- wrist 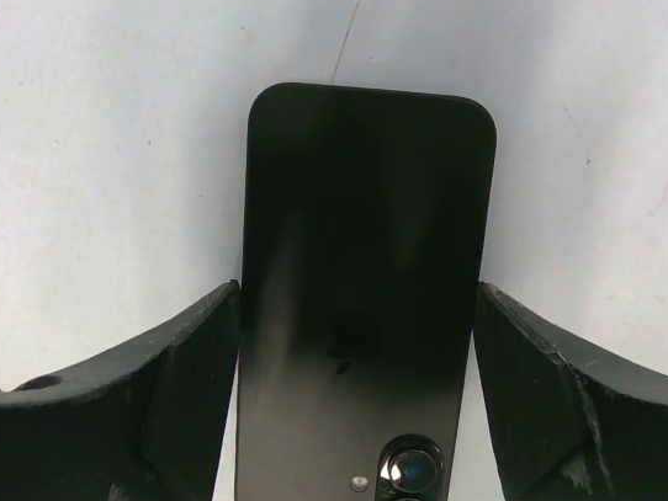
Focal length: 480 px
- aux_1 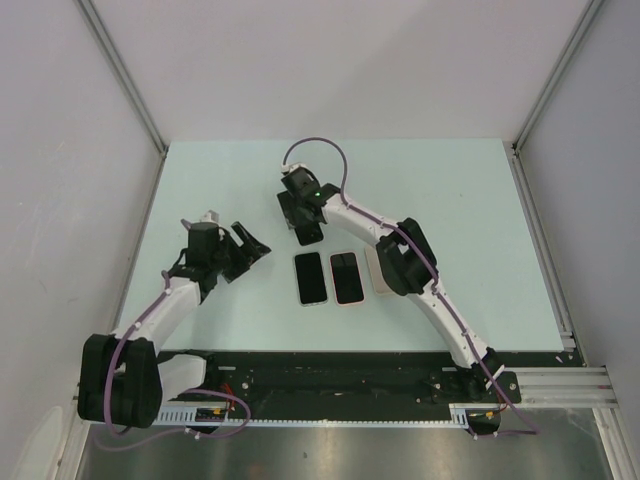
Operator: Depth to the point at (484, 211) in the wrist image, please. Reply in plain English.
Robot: The point at (484, 211) in the wrist image has a depth from the camera of 13.9 centimetres.
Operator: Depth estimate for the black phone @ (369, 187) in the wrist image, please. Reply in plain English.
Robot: From the lens, the black phone @ (369, 187) in the wrist image is about 13.9 centimetres away.
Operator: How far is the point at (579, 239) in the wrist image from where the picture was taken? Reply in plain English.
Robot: Relative to the camera, the point at (579, 239) in the wrist image sits at a depth of 14.6 centimetres.
